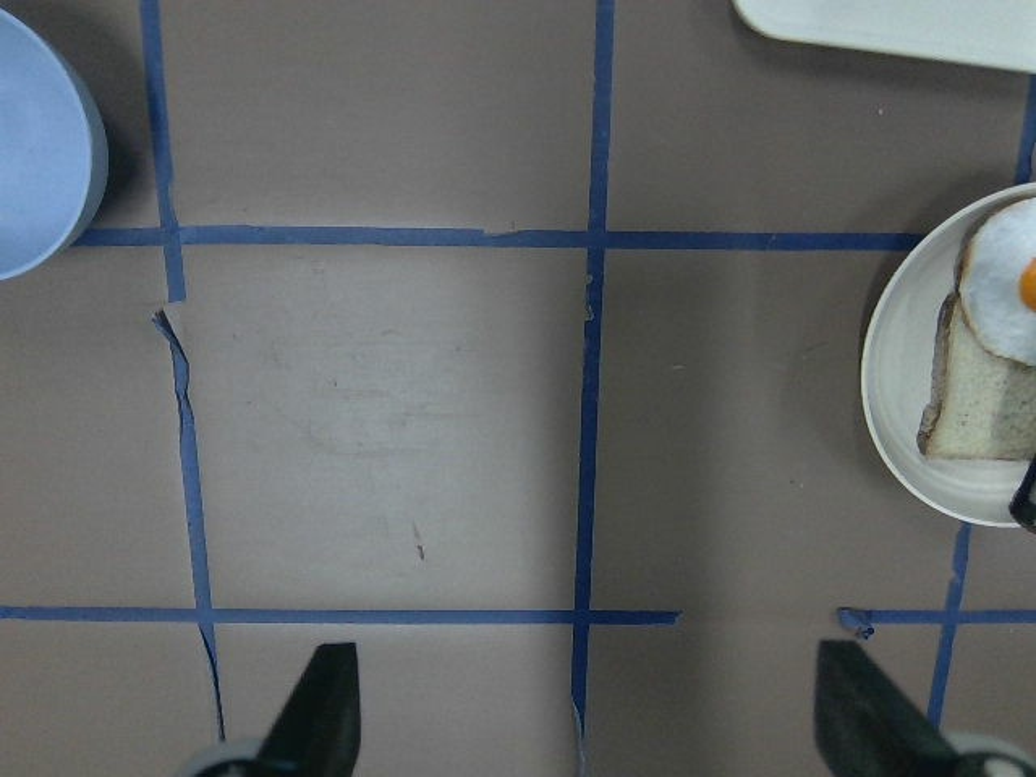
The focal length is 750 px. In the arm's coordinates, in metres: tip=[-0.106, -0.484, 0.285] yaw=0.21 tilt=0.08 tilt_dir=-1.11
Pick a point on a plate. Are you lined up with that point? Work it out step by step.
Plate: at (973, 492)
Going straight down, the gripper lands at: (536, 395)
Error right in the image ≈ 0.265 m
Error up in the image ≈ -0.067 m
Image right, in the arm's axes = (cos(yaw), sin(yaw)) = (cos(0.21), sin(0.21)) = (0.978, 0.208)
Image up, in the arm's axes = (-sin(yaw), cos(yaw)) = (-0.208, 0.978)
Move = error right × image right + error up × image up = 0.265 × (0.978, 0.208) + (-0.067) × (-0.208, 0.978) = (0.273, -0.010) m
Target = tip + move = (-0.106, -0.484) + (0.273, -0.010) = (0.167, -0.494) m
Distance to move = √(0.273² + (-0.010)²) = 0.273 m
Lined up (within 0.02 m)? 0.273 ≥ 0.02, so no
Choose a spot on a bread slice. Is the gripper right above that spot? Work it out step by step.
Bread slice: at (980, 413)
Going straight down, the gripper lands at: (536, 395)
Error right in the image ≈ 0.258 m
Error up in the image ≈ -0.015 m
Image right, in the arm's axes = (cos(yaw), sin(yaw)) = (cos(0.21), sin(0.21)) = (0.978, 0.208)
Image up, in the arm's axes = (-sin(yaw), cos(yaw)) = (-0.208, 0.978)
Move = error right × image right + error up × image up = 0.258 × (0.978, 0.208) + (-0.015) × (-0.208, 0.978) = (0.255, 0.039) m
Target = tip + move = (-0.106, -0.484) + (0.255, 0.039) = (0.149, -0.445) m
Distance to move = √(0.255² + 0.039²) = 0.258 m
Lined up (within 0.02 m)? 0.258 ≥ 0.02, so no
